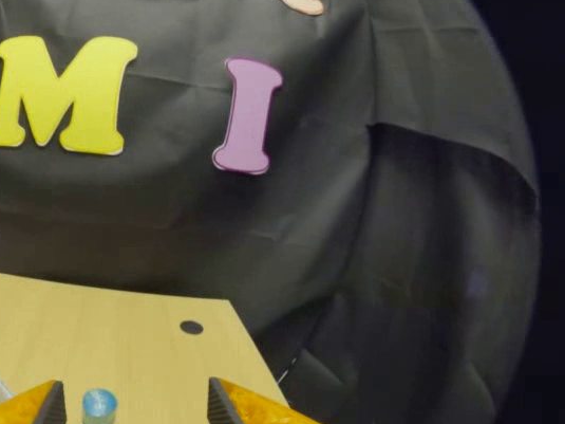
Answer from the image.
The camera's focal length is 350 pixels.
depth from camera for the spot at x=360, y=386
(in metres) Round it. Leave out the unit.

0.97

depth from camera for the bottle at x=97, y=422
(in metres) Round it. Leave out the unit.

0.23

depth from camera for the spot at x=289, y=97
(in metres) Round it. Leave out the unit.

0.83

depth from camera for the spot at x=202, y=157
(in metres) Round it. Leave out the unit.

0.75

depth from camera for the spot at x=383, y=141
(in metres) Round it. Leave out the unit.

1.02

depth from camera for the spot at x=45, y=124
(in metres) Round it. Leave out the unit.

0.57

